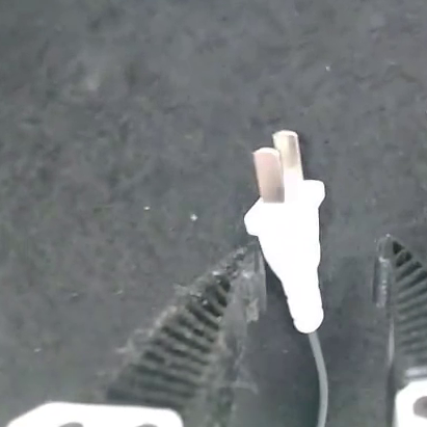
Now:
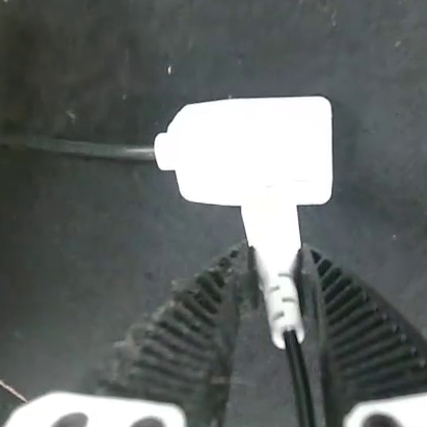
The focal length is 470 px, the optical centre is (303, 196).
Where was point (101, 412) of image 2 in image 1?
on the gripper
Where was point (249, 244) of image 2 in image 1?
moved
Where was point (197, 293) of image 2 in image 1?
on the gripper
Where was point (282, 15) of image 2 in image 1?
out of view
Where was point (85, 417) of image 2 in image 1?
on the gripper
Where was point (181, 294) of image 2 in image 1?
on the gripper
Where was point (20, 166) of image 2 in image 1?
out of view
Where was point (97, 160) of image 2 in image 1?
out of view
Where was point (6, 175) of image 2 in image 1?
out of view
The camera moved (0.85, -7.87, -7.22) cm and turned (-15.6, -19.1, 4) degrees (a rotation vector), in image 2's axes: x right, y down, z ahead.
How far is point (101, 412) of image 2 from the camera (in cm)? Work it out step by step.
In image 1: it moves with the camera, so can't triangulate
Depth ≈ 7.5 cm
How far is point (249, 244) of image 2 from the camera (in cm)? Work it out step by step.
In image 1: it moved, so can't triangulate
Depth ≈ 13.6 cm
